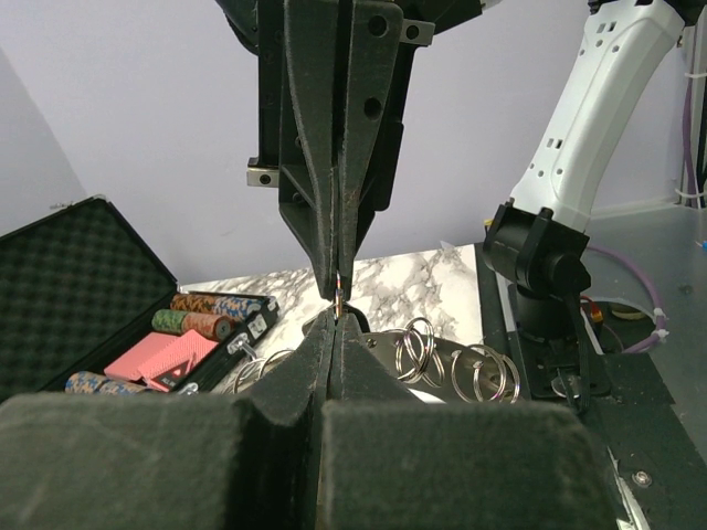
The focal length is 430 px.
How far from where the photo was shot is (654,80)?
0.581m

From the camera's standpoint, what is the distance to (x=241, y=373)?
55.2 centimetres

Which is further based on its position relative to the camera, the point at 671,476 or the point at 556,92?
the point at 556,92

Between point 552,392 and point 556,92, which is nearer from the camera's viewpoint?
point 552,392

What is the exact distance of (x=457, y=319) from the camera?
0.547 meters

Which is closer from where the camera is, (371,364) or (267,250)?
(371,364)

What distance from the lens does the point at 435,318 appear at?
56.1cm

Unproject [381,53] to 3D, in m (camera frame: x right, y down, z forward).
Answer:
(0.010, -0.090, 0.179)

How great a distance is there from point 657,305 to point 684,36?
13.96 inches

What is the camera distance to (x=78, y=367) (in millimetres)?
606

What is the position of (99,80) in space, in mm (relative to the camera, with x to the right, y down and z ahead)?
(-439, -325, 732)

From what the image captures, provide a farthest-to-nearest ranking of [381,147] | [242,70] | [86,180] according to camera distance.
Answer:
[86,180] > [242,70] > [381,147]

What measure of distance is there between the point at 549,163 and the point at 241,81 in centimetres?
51.4

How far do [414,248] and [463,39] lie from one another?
343mm

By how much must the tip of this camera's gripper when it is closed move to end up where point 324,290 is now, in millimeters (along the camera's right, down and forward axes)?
(-7, -10, 24)

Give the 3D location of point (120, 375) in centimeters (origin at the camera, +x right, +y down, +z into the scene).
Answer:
(-31.9, 14.3, 58.1)

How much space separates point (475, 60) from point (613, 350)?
434 mm

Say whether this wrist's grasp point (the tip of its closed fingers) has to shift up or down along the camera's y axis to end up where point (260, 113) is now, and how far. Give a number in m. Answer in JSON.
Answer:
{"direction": "up", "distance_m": 0.097}

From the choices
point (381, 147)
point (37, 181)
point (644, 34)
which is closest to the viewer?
point (381, 147)

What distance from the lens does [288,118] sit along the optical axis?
20.2cm

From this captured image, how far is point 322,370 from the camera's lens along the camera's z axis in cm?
9.5

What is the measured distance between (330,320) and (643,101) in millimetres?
664

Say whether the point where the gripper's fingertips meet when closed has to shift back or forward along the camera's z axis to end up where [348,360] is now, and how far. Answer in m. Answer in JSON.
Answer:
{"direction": "back", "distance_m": 0.049}

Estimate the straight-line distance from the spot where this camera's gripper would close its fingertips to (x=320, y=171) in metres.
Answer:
0.066

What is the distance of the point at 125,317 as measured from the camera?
0.683 metres

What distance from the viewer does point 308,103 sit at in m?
0.178

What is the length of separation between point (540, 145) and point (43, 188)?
81.9 centimetres
